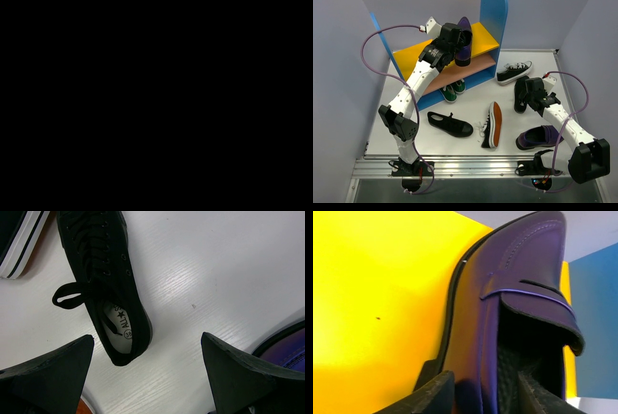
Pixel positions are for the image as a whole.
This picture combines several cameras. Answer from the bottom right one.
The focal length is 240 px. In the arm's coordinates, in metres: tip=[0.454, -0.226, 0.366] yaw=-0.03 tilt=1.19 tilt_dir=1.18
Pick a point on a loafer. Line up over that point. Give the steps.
Loafer: pixel (524, 277)
Where the gripper would land: (484, 375)
Gap right in the image ~ 0.037 m
Gap up in the image ~ 0.074 m
Image right, in the arm's axes = (cos(yaw), sin(yaw)) = (cos(-0.03), sin(-0.03)) = (1.000, -0.030)
Image up, in the arm's axes = (-sin(yaw), cos(yaw)) = (0.030, 1.000)
Move = gap right * image right + gap up * image up = 0.037 * (1.000, -0.030) + 0.074 * (0.030, 1.000) = (0.039, 0.073) m
New position = tip + move = (0.454, -0.226) + (0.039, 0.073) = (0.493, -0.153) m
Length of the move = sqrt(0.039**2 + 0.073**2) = 0.083 m
Lined up before the move (within 0.02 m)? 0.083 >= 0.02, so no
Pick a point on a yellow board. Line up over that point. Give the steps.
Yellow board: pixel (362, 302)
Where the gripper would land: (484, 375)
Gap right in the image ~ -0.056 m
Gap up in the image ~ 0.054 m
Image right, in the arm's axes = (cos(yaw), sin(yaw)) = (cos(-0.03), sin(-0.03)) = (1.000, -0.030)
Image up, in the arm's axes = (-sin(yaw), cos(yaw)) = (0.030, 1.000)
Move = gap right * image right + gap up * image up = -0.056 * (1.000, -0.030) + 0.054 * (0.030, 1.000) = (-0.054, 0.056) m
New position = tip + move = (0.454, -0.226) + (-0.054, 0.056) = (0.400, -0.170) m
Length of the move = sqrt((-0.054)**2 + 0.056**2) = 0.078 m
Lined up before the move (within 0.02 m)? 0.078 >= 0.02, so no
